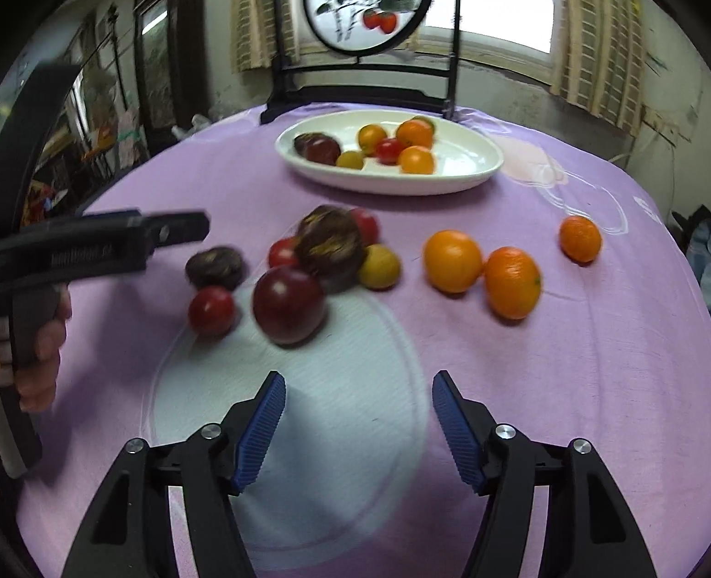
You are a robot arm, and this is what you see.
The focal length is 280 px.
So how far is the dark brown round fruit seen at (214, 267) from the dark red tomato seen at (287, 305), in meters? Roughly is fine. roughly 0.06 m
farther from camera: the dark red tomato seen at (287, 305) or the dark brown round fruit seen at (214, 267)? the dark brown round fruit
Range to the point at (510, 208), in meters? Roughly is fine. roughly 0.24 m
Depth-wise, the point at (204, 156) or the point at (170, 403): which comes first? the point at (170, 403)
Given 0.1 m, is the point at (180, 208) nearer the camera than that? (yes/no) no
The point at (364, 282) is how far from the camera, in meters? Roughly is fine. roughly 0.17 m
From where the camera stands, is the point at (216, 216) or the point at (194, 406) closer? the point at (194, 406)
